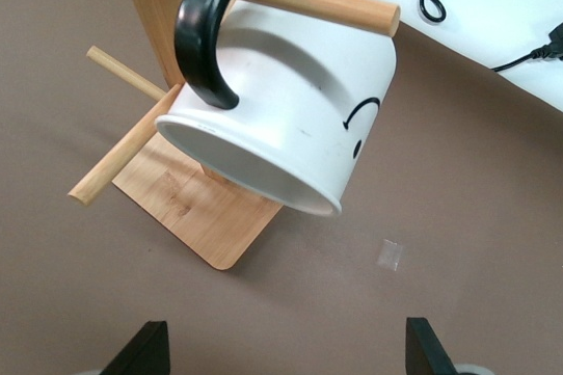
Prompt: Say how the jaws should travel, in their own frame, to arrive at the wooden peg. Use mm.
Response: 11 right / 120 up / 25 back

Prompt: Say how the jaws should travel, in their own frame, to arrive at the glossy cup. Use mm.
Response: 1 right / 88 up / 0 forward

